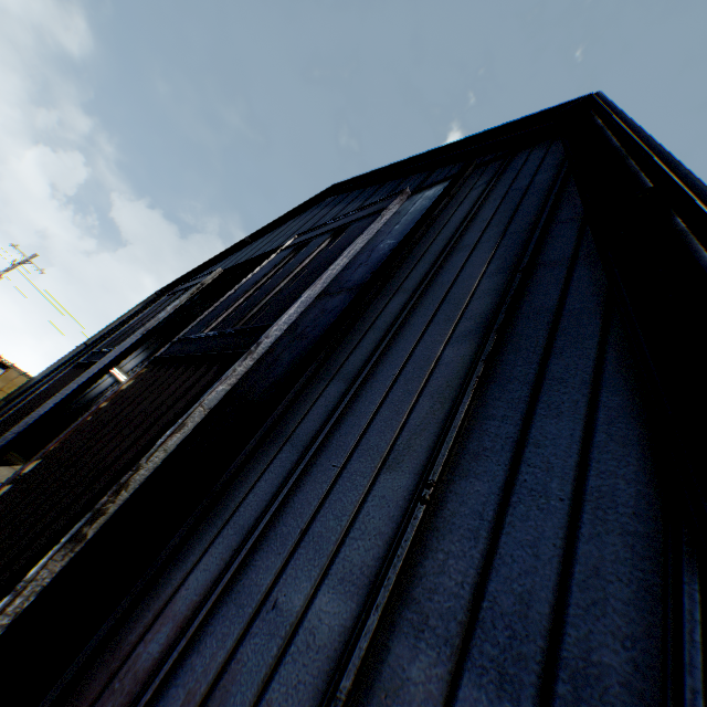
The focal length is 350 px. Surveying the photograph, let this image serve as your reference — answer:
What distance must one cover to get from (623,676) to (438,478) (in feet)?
3.99

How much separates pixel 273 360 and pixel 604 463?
4.30 meters

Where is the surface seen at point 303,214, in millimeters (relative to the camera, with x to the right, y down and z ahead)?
(-2479, -6839, 17438)

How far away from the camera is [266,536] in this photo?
2795mm

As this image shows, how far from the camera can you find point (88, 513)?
4098 millimetres

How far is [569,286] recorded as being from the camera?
3.26 metres

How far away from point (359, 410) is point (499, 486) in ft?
5.04

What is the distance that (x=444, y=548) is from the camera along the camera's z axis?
80.6 inches

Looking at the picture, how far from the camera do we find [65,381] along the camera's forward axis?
1362cm

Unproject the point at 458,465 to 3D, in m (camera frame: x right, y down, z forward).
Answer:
(0.72, 0.77, 2.41)

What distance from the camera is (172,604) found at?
2744mm

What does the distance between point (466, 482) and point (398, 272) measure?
12.9 ft

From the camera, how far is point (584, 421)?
7.23 feet

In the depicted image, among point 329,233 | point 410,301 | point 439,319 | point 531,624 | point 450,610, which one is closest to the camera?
point 531,624

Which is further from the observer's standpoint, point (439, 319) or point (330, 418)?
point (439, 319)

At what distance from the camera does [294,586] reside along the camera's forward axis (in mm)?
2346

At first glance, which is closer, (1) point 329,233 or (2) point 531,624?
(2) point 531,624

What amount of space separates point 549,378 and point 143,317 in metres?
18.3

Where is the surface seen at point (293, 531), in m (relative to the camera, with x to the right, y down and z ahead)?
(-0.46, 1.36, 2.70)

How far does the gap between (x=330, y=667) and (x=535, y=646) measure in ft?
3.43

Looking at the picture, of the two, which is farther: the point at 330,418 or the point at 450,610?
the point at 330,418

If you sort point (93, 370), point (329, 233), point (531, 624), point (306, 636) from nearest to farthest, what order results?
point (531, 624) → point (306, 636) → point (329, 233) → point (93, 370)

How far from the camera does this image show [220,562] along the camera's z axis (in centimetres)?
283
